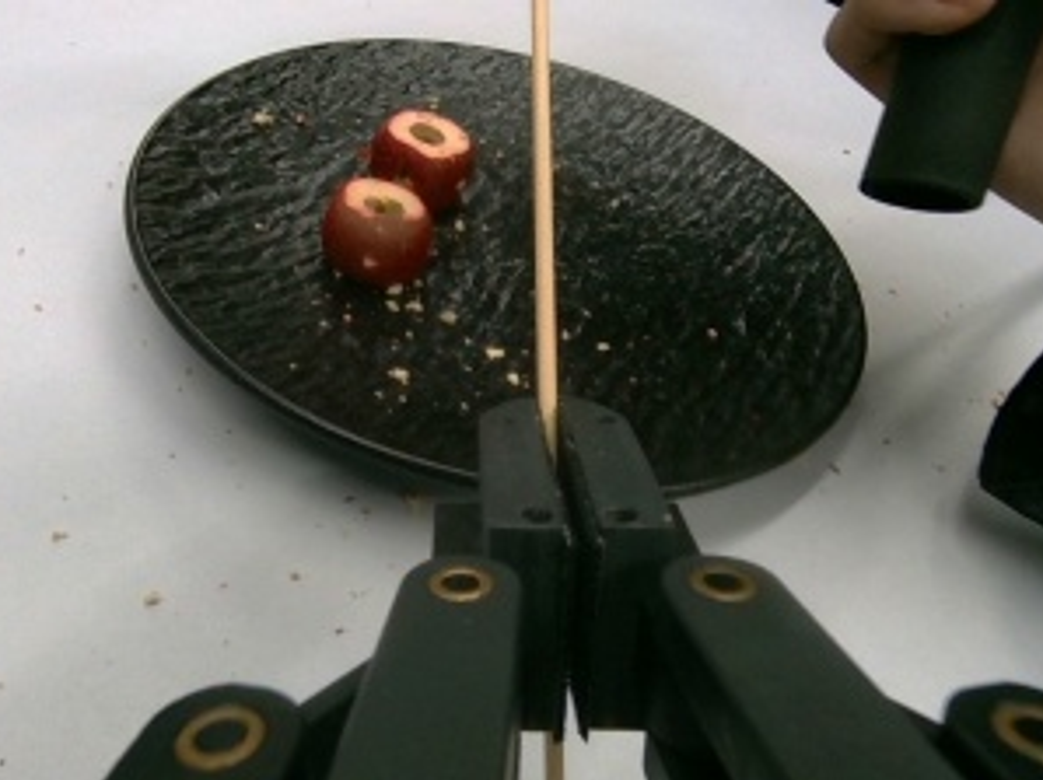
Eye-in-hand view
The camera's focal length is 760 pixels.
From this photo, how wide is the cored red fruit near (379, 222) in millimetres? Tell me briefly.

Close to 28 millimetres.

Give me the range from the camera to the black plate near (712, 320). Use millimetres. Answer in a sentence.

I'd estimate 219 millimetres.

